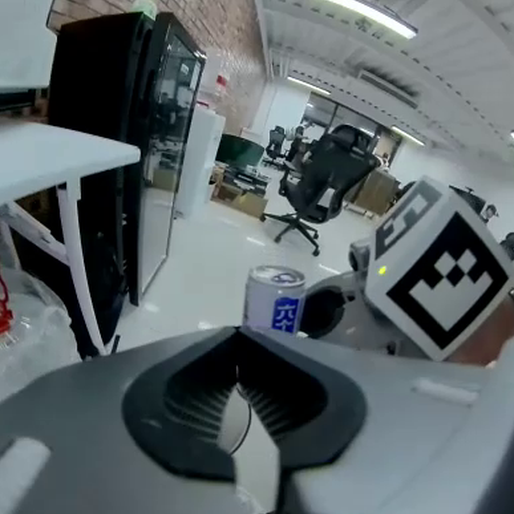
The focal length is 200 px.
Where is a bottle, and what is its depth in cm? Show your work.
Position in the image: (275, 299)
Opposite edges: (244, 295), (304, 302)
Span in the image = sqrt((304 - 244)^2 + (302 - 295)^2) = 60 px
Actual span: about 4.5 cm
Distance = focal length * actual span / span in the image = 200 * 4.5 / 60 = 15.0 cm
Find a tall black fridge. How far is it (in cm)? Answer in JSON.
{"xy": [101, 80], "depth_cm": 42.5}
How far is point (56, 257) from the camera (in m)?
0.35
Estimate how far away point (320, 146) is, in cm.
133.2
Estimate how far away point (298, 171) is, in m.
1.60
